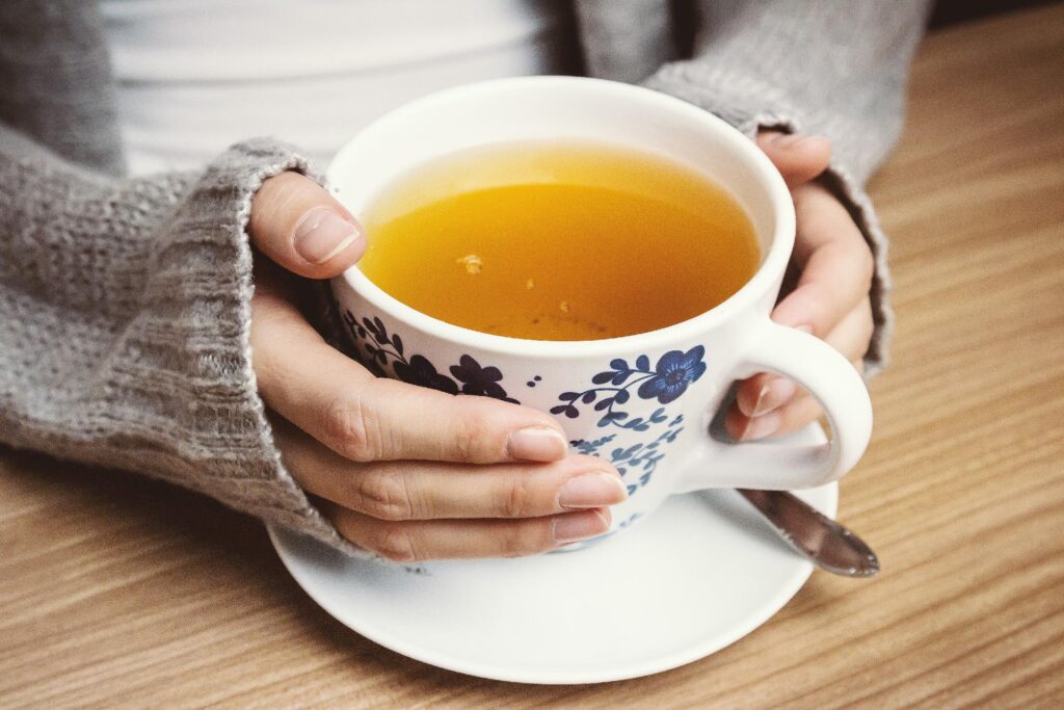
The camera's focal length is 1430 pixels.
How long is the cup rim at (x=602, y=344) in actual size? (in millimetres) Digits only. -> 106
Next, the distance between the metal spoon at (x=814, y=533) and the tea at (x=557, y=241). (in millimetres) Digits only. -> 102
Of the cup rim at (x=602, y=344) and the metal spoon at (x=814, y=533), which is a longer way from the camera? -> metal spoon
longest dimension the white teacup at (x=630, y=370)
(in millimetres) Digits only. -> 141
